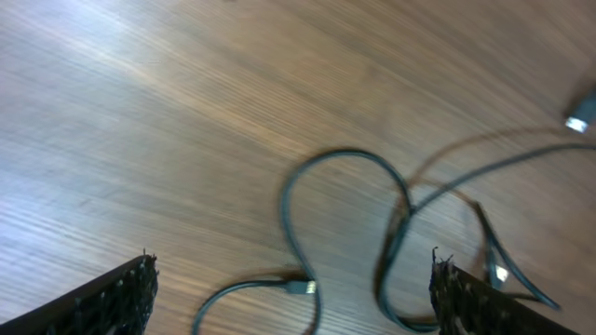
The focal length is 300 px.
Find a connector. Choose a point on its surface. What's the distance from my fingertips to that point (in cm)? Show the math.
Where the fingertips would meet: pixel (295, 275), depth: about 9.5 cm
Connector: pixel (296, 287), depth: about 28.4 cm
Ahead = object depth - fingertip depth = 28.4 - 9.5 = 18.9 cm
Right of the fingertips: about -0.1 cm
Down from the fingertips: about 7.8 cm
Straight-line distance = sqrt(ahead^2 + right^2 + down^2) = sqrt(18.9^2 + (-0.1)^2 + 7.8^2) = 20.4 cm
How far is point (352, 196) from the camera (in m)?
0.279
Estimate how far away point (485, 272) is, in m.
0.342
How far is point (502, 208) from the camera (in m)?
0.324
